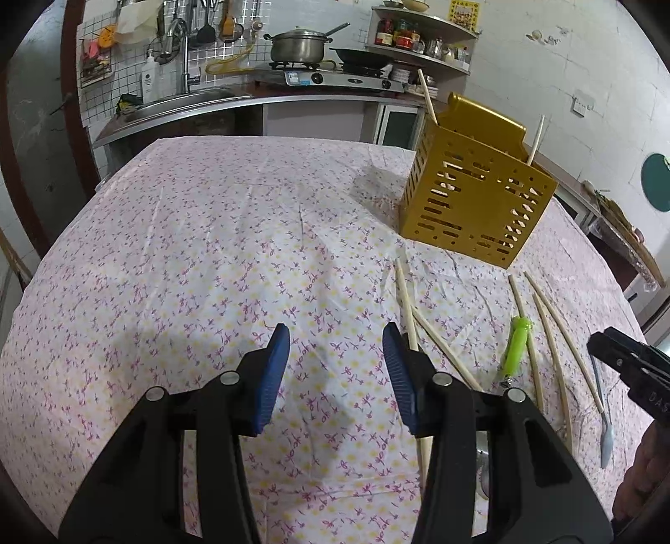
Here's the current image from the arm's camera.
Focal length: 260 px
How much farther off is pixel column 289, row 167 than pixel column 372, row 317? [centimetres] 14.8
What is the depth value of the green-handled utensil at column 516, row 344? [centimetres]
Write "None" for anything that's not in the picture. 18.5
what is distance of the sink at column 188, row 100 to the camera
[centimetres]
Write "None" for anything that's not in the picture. 76.7
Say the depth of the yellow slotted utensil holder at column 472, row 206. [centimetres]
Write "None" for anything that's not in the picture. 23.4
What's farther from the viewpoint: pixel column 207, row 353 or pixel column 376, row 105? pixel column 376, row 105
